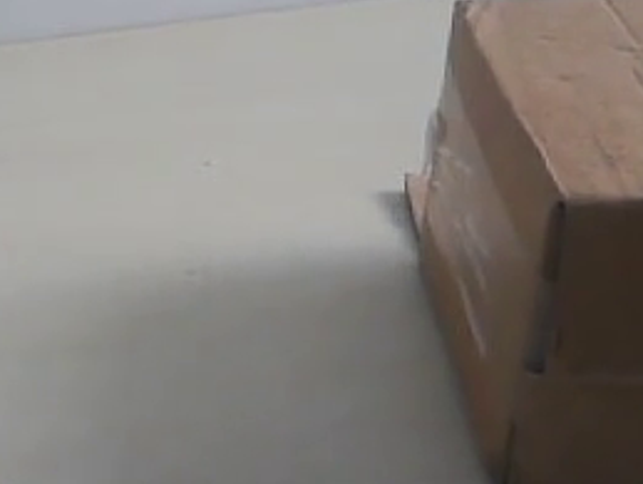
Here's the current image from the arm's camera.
From the lens, the spot at (381,68) is about 62 cm away.
The distance between the lens and the spot at (408,137) is 56 cm.
Relative to the camera, the spot at (361,301) sits at a depth of 45 cm.
Along the camera's viewing axis, the spot at (358,480) is 37 cm out.
